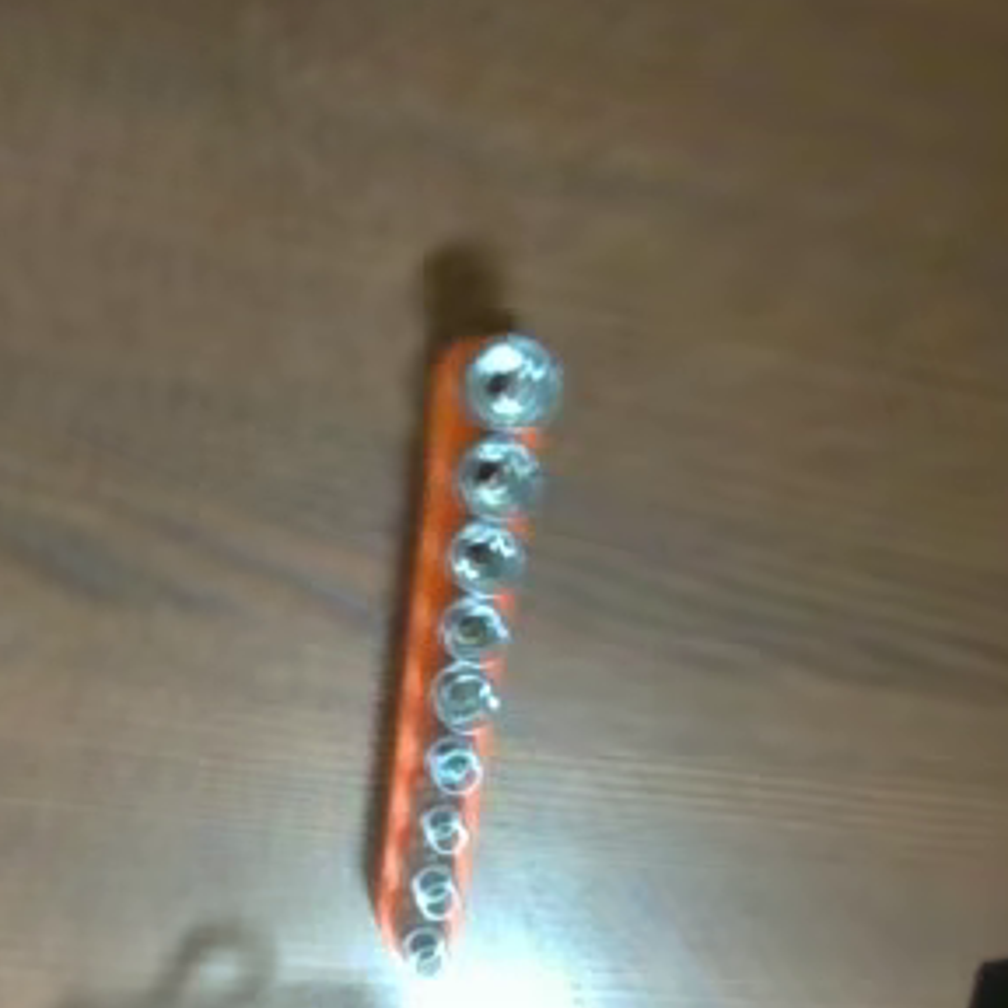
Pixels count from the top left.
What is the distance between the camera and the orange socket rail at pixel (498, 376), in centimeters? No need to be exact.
Roughly 21 centimeters.

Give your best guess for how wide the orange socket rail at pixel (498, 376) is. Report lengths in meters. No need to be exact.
Roughly 0.02 meters.

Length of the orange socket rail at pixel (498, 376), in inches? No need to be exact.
Roughly 5 inches.

